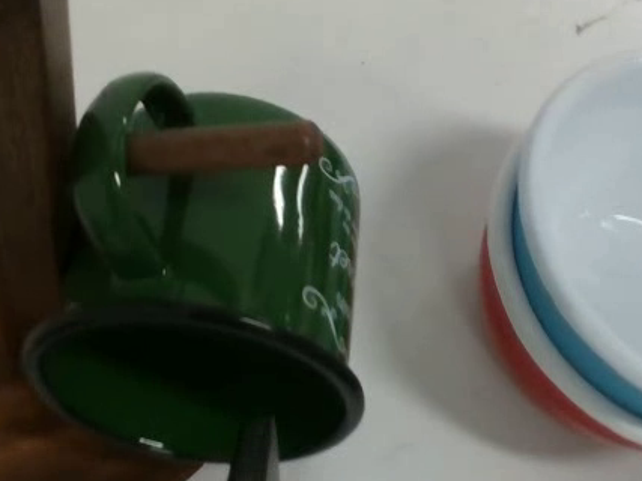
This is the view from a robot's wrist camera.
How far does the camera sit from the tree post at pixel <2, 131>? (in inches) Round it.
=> ~7 inches
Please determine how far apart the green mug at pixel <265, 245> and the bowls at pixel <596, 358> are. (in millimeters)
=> ~125 millimeters
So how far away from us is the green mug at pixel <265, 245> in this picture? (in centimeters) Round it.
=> ~22 centimeters
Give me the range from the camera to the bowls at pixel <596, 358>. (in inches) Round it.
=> ~11 inches
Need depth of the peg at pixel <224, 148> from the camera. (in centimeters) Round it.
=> ~20 centimeters
